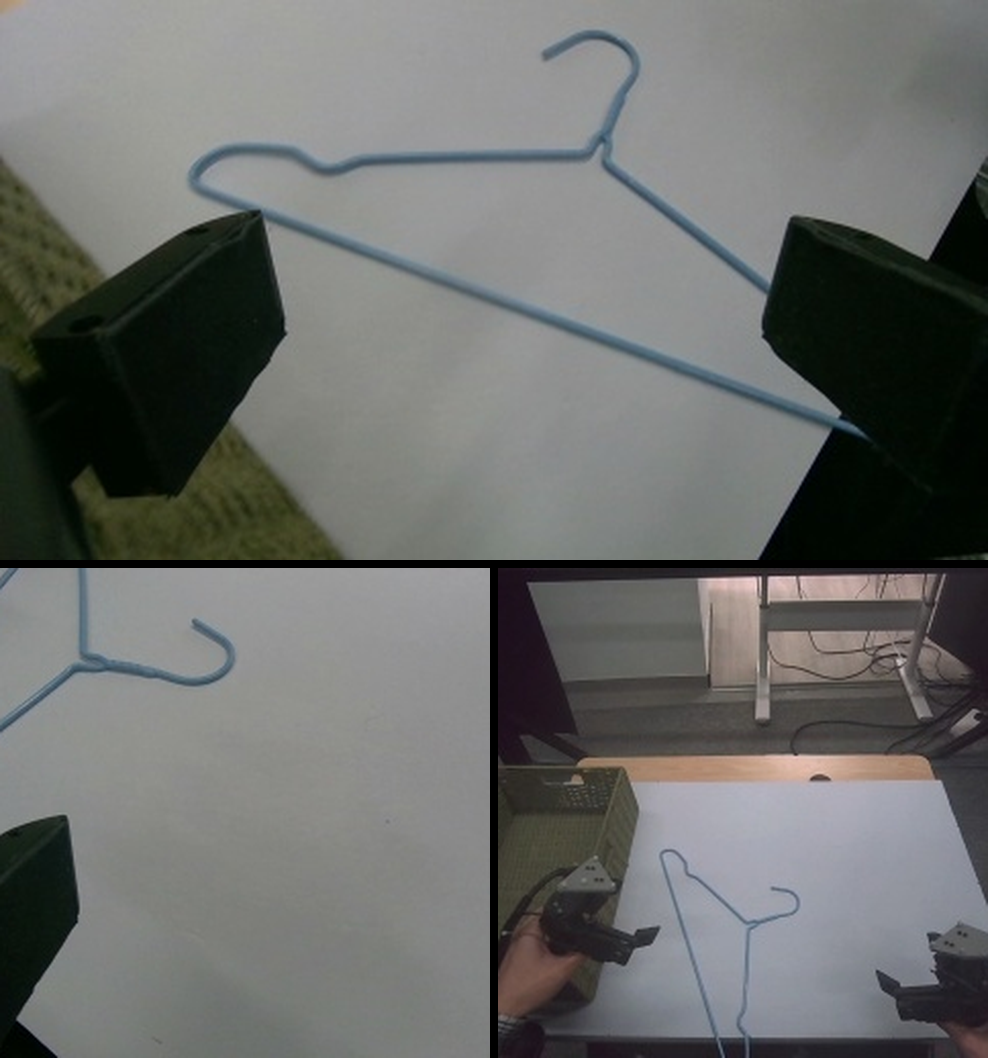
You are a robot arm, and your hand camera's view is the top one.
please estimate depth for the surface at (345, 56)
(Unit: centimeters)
approx. 30.5 centimeters
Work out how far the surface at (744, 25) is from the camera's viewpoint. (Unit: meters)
approx. 0.338 meters
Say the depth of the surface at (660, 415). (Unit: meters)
approx. 0.227 meters
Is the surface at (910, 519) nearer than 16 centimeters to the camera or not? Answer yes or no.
no
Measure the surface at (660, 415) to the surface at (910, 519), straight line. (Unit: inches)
approx. 5.3 inches
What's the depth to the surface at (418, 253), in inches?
approx. 10.0 inches
